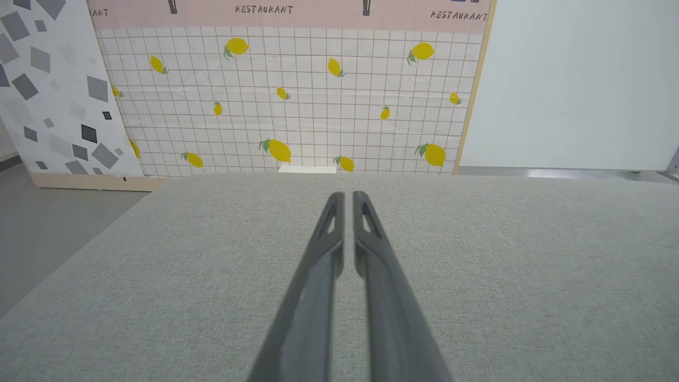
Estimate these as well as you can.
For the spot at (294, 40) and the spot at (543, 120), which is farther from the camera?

spot at (543, 120)

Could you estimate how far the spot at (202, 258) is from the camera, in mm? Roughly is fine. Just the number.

283

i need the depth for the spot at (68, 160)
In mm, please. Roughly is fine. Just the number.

1029

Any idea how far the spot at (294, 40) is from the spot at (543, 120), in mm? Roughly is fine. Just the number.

1072

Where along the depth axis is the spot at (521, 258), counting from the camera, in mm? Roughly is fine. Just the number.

276

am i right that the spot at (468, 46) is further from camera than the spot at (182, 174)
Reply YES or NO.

NO

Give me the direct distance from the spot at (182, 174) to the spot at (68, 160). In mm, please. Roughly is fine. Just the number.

508

